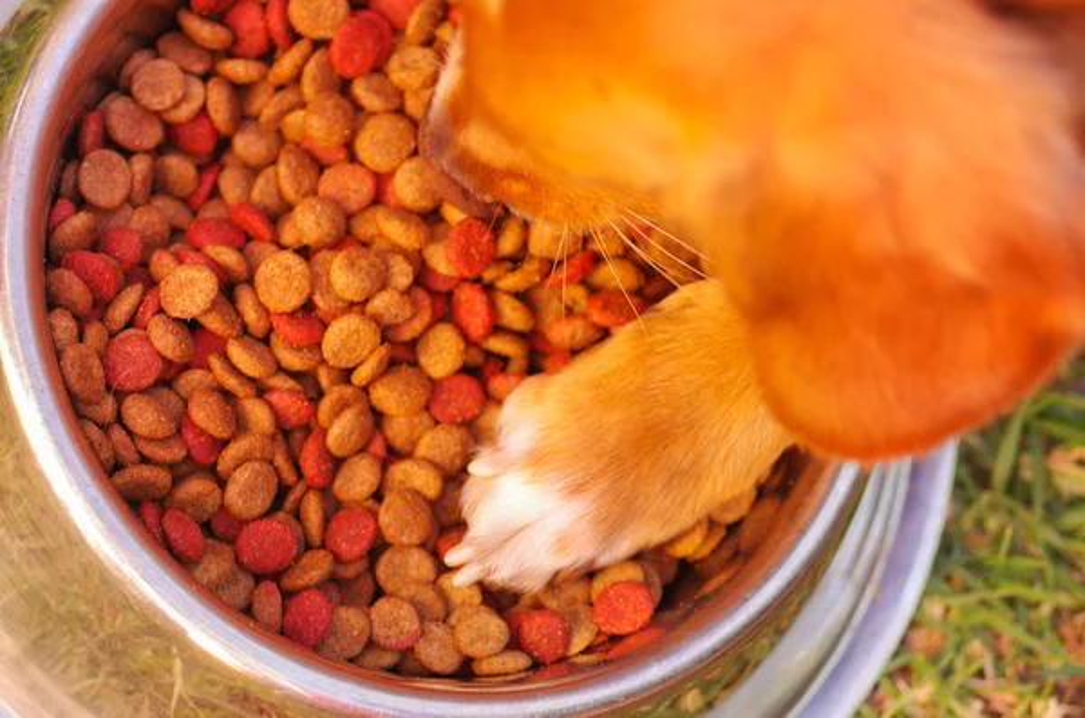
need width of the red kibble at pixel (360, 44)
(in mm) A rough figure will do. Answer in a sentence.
Width-wise, the red kibble at pixel (360, 44) comes in at 10 mm.
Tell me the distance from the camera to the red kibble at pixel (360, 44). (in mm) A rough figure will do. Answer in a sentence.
Measured from the camera, the red kibble at pixel (360, 44) is 343 mm away.
